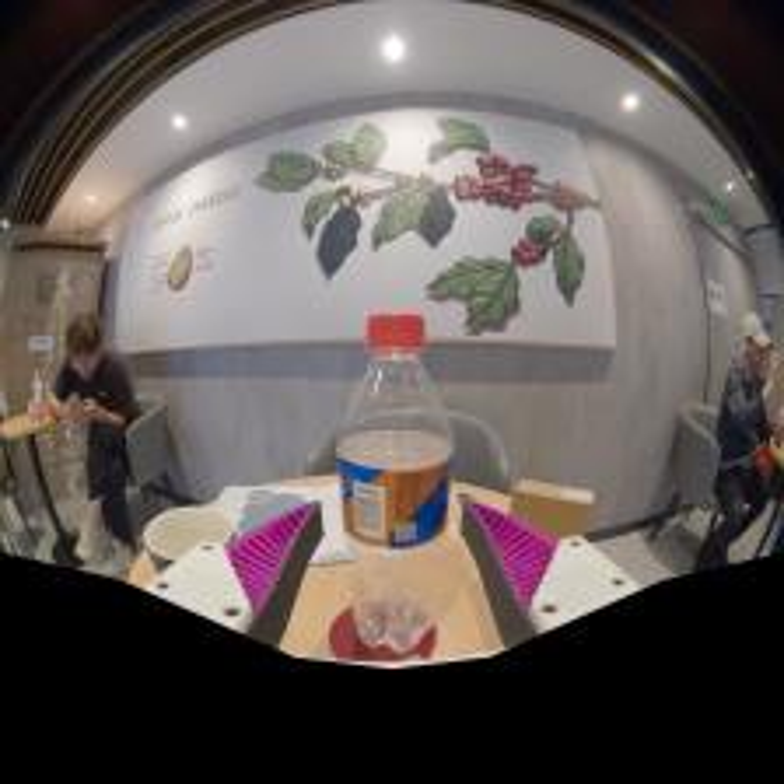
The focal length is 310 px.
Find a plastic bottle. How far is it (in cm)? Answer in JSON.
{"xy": [397, 442], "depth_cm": 13.1}
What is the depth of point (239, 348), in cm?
136.0
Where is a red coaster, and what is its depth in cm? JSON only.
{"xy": [344, 642], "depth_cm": 18.4}
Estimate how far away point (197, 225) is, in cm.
124.4
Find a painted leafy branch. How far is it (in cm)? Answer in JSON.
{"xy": [488, 288], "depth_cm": 112.0}
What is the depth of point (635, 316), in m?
1.06
